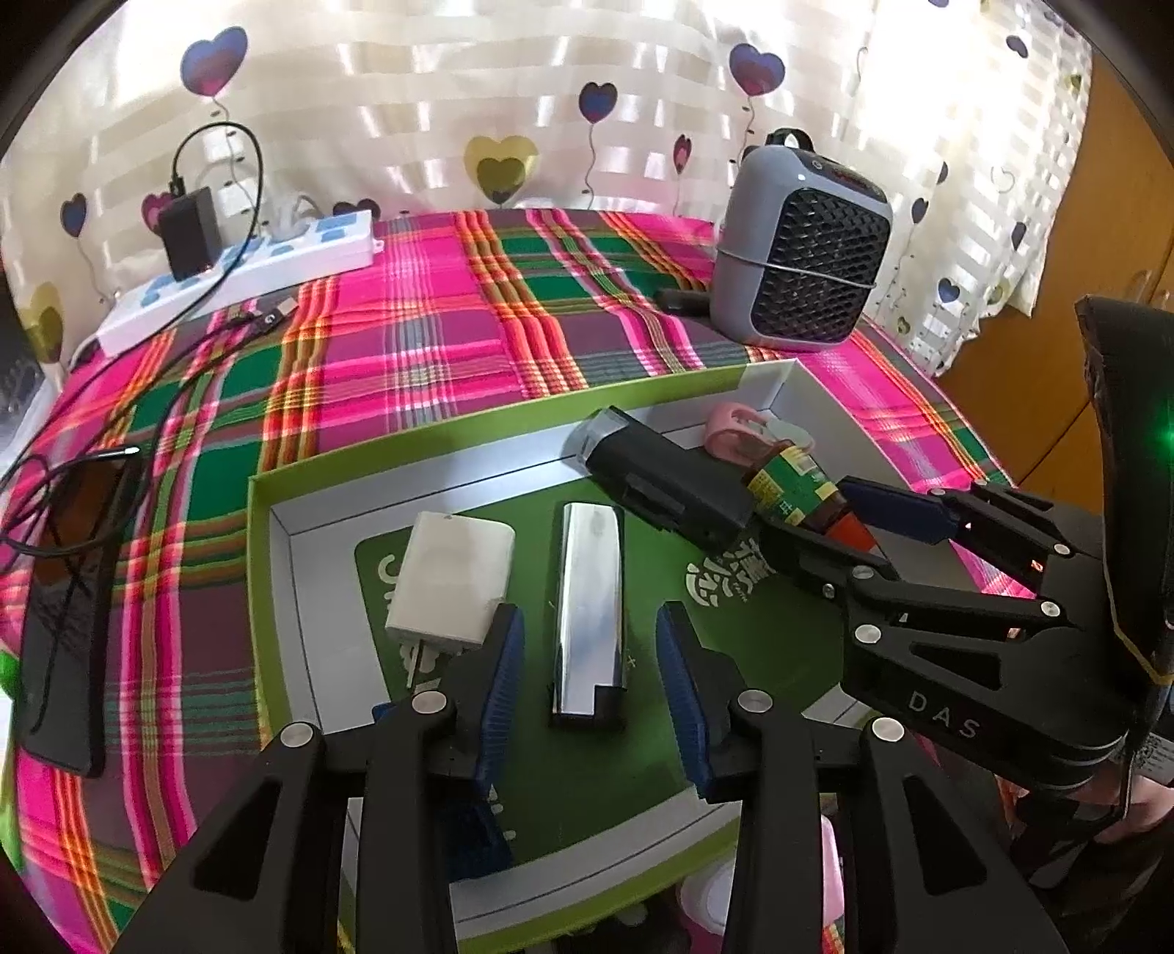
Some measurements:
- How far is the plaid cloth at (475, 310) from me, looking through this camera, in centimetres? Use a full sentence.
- The range from the camera to the plaid cloth at (475, 310) is 24.2cm.
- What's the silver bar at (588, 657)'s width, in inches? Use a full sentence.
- The real width of the silver bar at (588, 657) is roughly 0.8in.
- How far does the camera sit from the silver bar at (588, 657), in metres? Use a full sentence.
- In this image, the depth of the silver bar at (588, 657) is roughly 0.126m.
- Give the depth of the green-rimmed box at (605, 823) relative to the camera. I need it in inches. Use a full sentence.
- The green-rimmed box at (605, 823) appears at a camera distance of 4.1in.
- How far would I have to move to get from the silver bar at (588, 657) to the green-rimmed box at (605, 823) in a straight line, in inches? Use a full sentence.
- distance from the silver bar at (588, 657) to the green-rimmed box at (605, 823) is roughly 2.0in
